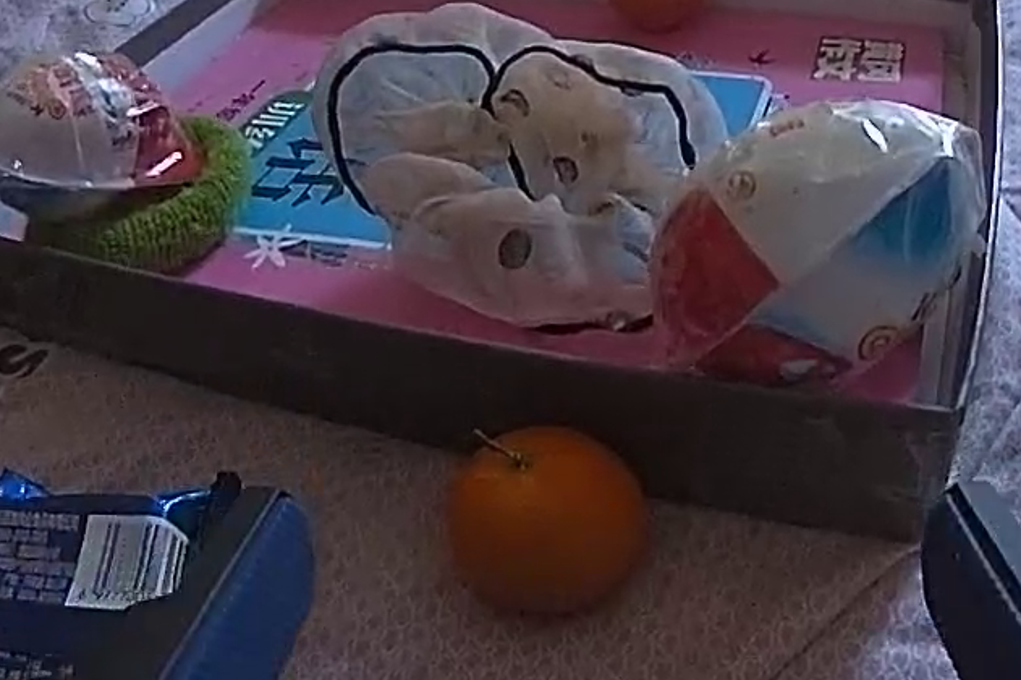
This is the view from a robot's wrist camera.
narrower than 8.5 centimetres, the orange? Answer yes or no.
yes

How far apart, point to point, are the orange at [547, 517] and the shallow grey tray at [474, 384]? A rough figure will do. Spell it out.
four centimetres

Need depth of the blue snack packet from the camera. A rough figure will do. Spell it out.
seventeen centimetres

